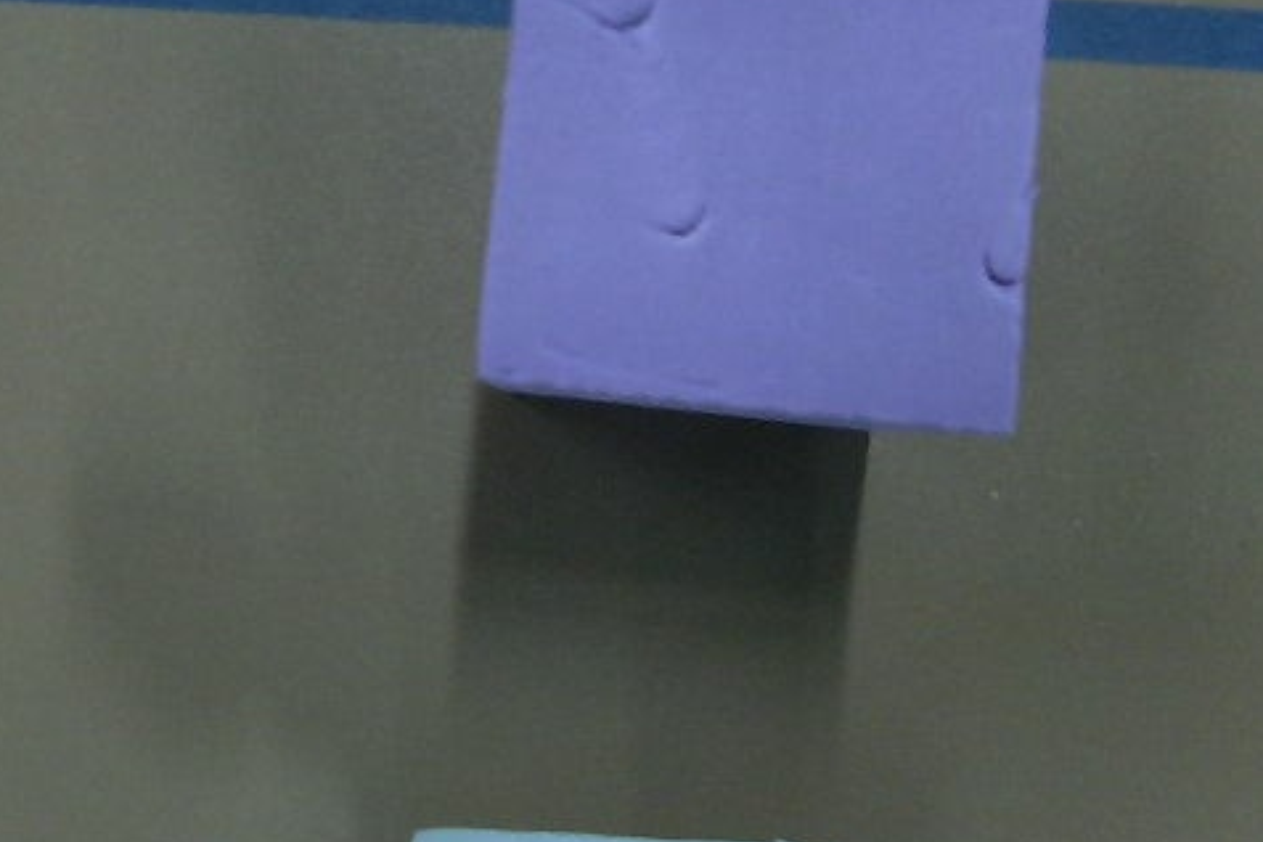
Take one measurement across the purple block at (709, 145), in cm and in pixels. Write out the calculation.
Actual size ≈ 6.0 cm
Edges: (504, 124), (1030, 180)
Size in pixels = √((1030 - 504)² + (180 - 124)²) = 529 px
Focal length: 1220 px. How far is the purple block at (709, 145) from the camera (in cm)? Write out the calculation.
Depth = focal length × actual size / size in pixels = 1220 × 6.0 / 529 = 13.8 cm
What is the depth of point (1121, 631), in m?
0.198
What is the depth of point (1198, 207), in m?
0.200
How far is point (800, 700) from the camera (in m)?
0.197
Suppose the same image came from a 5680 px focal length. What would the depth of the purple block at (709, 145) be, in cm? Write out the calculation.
Depth = focal length × actual size / size in pixels = 5680 × 6.0 / 529 = 64.4 cm
